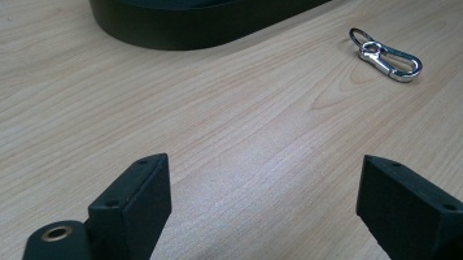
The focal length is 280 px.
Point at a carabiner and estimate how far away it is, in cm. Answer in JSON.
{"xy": [374, 50], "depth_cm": 21.9}
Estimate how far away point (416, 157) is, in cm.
16.2
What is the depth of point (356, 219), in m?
0.14
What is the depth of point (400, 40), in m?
0.24
